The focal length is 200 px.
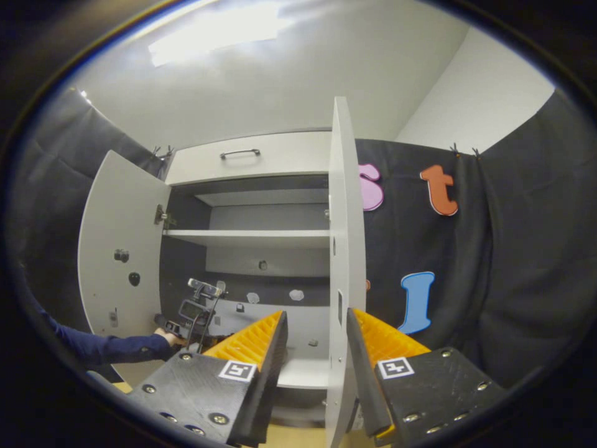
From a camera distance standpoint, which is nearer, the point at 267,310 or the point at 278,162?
the point at 278,162

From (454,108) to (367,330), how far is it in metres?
1.55

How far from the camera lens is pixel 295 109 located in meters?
1.48

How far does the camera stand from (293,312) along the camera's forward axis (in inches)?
24.59

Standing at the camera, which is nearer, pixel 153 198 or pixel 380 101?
pixel 153 198

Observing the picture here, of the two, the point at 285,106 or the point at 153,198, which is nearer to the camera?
the point at 153,198

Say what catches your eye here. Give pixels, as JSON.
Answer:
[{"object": "sleeve", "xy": [102, 347]}]

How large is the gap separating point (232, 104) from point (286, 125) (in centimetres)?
57.1

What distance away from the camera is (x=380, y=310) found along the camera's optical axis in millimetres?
614

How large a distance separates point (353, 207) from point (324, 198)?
492mm

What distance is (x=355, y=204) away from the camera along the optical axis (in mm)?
155

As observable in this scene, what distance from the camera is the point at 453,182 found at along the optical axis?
688 mm

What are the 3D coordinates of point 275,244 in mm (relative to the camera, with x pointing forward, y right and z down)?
(594, -71, 71)

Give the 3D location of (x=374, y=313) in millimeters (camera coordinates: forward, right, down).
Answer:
(615, 268, 371)

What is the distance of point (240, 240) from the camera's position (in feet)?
1.75

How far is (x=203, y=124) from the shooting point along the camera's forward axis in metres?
1.56

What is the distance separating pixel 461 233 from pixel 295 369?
0.85 metres

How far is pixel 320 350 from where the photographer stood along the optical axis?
567 millimetres
